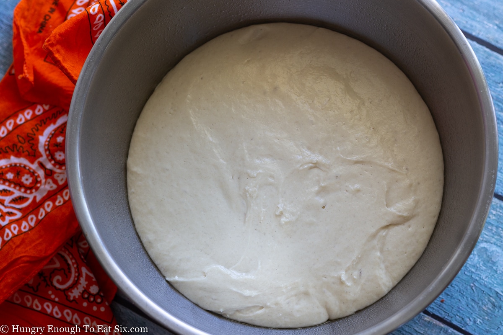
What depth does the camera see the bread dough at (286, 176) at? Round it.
about 32 cm
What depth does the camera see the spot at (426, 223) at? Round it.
about 32 cm
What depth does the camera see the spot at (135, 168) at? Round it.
about 34 cm
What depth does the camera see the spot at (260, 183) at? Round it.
about 32 cm
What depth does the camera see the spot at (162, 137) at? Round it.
about 33 cm
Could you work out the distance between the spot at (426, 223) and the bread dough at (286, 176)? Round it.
about 9 cm
